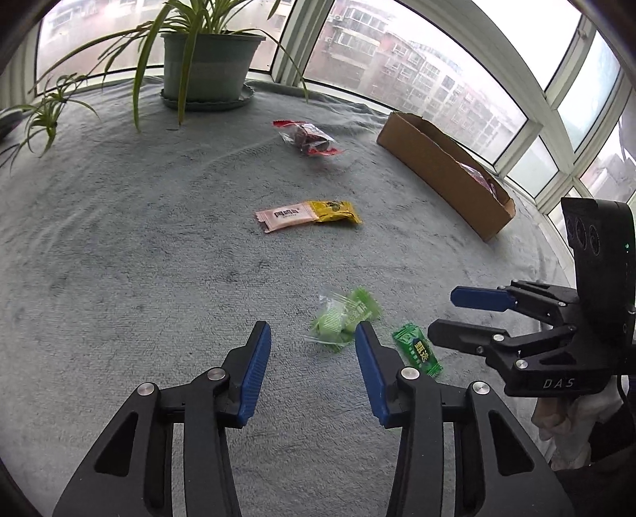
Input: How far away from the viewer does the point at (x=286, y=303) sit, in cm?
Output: Its depth is about 14.8 cm.
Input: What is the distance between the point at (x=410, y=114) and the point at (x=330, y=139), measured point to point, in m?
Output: I'd say 0.250 m.
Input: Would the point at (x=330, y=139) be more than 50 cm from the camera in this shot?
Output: Nope.
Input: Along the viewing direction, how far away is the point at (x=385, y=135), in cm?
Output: Roughly 34.3 cm.
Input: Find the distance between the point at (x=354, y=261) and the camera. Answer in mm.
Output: About 186 mm.
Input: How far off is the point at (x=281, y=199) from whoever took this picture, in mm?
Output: I'd estimate 200 mm.
